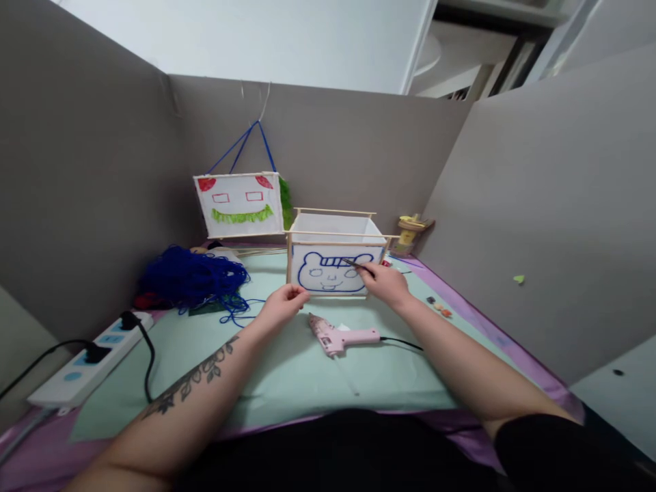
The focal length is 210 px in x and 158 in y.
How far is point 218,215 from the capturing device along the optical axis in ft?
1.650

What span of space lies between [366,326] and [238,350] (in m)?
0.267

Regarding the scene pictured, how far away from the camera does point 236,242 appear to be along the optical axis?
30.50 inches

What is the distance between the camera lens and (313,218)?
0.598 meters

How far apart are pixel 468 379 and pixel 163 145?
0.878 metres

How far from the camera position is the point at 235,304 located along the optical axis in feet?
1.471

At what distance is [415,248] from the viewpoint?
31.65 inches

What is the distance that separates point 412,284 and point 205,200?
62.7 centimetres

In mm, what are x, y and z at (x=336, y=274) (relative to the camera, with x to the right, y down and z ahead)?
(16, 83, 478)

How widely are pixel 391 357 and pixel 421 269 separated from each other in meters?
0.431

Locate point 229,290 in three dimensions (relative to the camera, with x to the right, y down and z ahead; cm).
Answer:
(-22.8, 13.7, 47.7)

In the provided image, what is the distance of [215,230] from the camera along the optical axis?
51.7 centimetres

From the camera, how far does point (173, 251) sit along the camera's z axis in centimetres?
45.4

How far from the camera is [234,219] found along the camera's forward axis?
51.4 cm

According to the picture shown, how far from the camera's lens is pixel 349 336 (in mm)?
396

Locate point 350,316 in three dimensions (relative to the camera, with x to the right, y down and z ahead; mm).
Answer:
(47, 207, 479)
